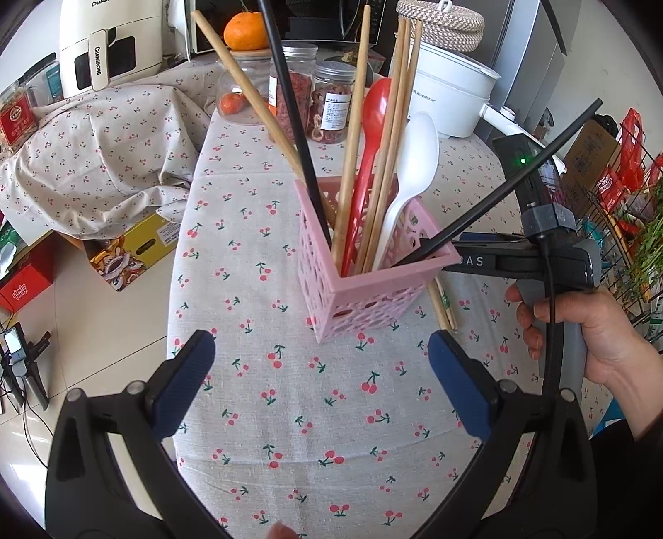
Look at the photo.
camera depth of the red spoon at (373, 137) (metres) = 0.14
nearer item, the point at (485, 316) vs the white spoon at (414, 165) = white spoon at (414, 165)
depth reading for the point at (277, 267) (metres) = 0.23
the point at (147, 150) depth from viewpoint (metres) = 0.38
